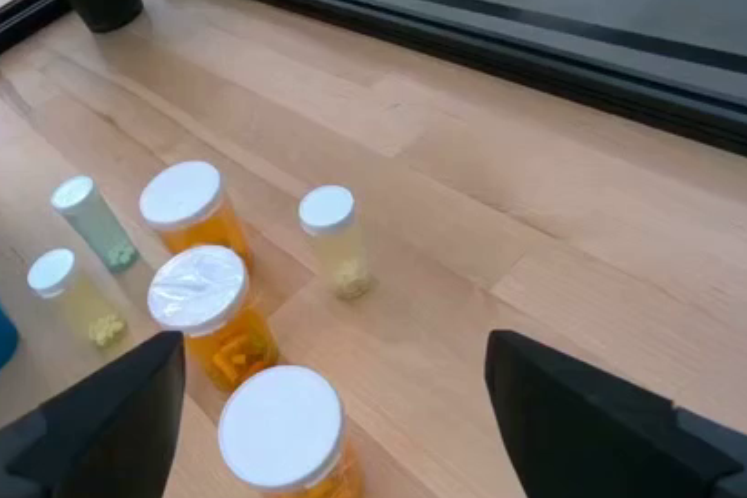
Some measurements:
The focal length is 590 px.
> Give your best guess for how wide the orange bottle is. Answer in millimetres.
44 mm
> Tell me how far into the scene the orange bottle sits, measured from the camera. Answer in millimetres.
213 mm
